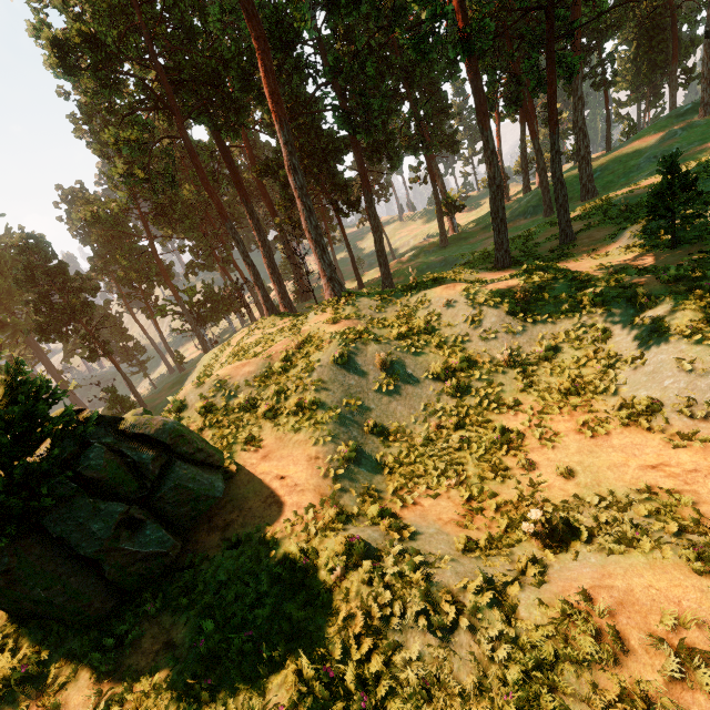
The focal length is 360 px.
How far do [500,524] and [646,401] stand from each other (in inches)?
186

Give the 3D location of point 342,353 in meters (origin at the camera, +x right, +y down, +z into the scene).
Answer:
(-0.47, -0.06, 13.05)

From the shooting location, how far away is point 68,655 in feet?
21.8

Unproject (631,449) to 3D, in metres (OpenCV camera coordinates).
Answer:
(6.20, 2.12, 7.95)

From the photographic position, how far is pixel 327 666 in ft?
17.7

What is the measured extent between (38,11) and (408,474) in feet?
112

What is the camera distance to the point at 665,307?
33.6 ft

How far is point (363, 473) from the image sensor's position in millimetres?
9828

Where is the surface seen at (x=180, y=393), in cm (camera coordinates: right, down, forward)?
(-696, 153, 1415)

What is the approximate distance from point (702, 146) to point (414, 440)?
3992cm

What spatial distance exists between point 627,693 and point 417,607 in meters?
2.61

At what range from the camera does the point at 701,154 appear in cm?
2834

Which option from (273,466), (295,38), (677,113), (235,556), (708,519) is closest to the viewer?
(708,519)

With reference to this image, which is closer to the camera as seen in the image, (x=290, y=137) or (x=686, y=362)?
(x=686, y=362)

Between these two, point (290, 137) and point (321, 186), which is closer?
point (290, 137)

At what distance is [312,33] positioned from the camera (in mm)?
14578

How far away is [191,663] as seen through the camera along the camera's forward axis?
6.14 metres

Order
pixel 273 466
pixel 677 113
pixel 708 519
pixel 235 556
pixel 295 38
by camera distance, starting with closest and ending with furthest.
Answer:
pixel 708 519 → pixel 235 556 → pixel 273 466 → pixel 295 38 → pixel 677 113

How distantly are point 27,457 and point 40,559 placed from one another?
2.31 metres

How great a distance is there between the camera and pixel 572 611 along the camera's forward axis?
484cm

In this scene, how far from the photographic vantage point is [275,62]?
3256cm

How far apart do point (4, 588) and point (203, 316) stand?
5144cm

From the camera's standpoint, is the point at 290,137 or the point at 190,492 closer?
the point at 190,492
